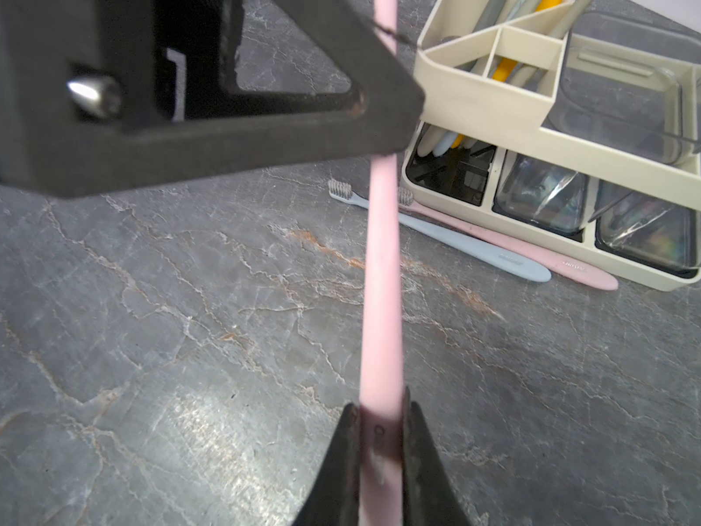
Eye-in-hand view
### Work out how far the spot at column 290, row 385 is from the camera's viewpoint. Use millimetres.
approx. 205 mm

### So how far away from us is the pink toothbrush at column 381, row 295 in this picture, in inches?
approx. 3.6 in

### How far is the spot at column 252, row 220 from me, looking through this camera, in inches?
approx. 9.9 in

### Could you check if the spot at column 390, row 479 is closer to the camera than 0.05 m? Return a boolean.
false

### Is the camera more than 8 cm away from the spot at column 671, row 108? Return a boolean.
true

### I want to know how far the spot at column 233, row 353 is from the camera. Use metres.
approx. 0.216 m

